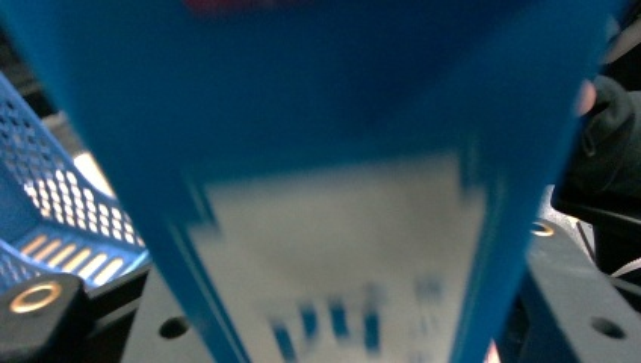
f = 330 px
Is the spot at pixel (2, 263) or is the spot at pixel (70, 217) the farther one from the camera? Use a full sentence.
Of the spot at pixel (2, 263) and the spot at pixel (70, 217), the one with the larger depth is the spot at pixel (70, 217).
From the camera, how far is the spot at pixel (77, 197), in centimeters? Use a full sentence.
The range from the camera to the spot at pixel (77, 197) is 34.5 cm.
Looking at this photo, what's the depth of the spot at pixel (15, 212), in centimeters? Use a full sentence.
The range from the camera to the spot at pixel (15, 212) is 37.9 cm.
